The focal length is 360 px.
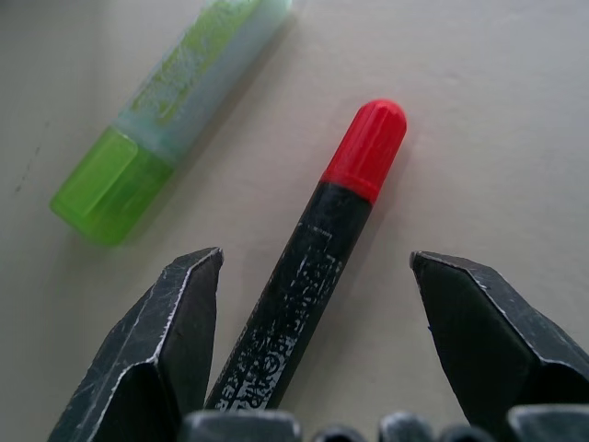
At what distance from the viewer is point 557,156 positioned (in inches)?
4.09

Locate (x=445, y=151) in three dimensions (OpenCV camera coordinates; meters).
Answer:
(0.048, -0.022, 0.111)

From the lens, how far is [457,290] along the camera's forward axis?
8.1cm

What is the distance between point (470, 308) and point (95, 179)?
0.376ft

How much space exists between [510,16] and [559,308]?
0.092 meters

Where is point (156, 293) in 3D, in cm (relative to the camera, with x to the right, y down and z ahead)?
(-2.6, 1.4, 7.1)

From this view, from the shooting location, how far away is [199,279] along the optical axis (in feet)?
0.289

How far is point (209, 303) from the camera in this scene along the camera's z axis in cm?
9.9

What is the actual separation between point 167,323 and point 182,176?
7.1 cm

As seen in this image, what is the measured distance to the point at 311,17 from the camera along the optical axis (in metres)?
0.128

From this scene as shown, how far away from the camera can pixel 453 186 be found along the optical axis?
10.8 centimetres

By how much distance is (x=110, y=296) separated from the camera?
118 millimetres

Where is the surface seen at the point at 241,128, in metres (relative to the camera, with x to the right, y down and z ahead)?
(-0.016, -0.032, 0.123)

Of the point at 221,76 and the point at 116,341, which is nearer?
the point at 116,341

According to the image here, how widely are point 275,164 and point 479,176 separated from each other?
62 millimetres

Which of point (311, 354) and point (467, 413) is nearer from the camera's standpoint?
point (467, 413)

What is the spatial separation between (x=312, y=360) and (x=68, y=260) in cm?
8.8

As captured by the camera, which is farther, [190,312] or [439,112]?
[439,112]

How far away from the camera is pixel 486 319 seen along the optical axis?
0.223ft

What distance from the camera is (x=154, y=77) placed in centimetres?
12.1

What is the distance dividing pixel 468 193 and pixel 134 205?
10.7 cm
